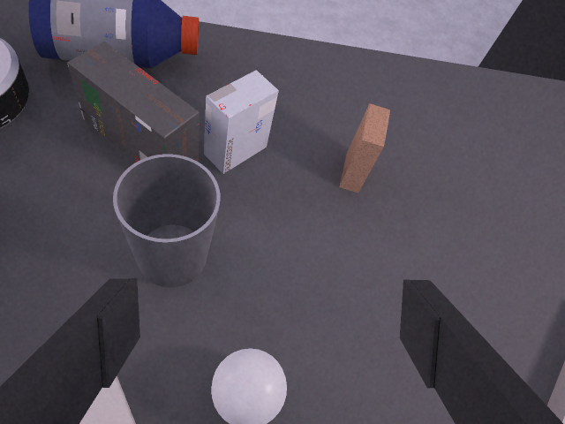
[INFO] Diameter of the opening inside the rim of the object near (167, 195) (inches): 2.1 inches
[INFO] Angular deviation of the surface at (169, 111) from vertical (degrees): 90°
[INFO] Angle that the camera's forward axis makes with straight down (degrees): 32°
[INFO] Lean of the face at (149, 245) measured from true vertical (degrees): 3°
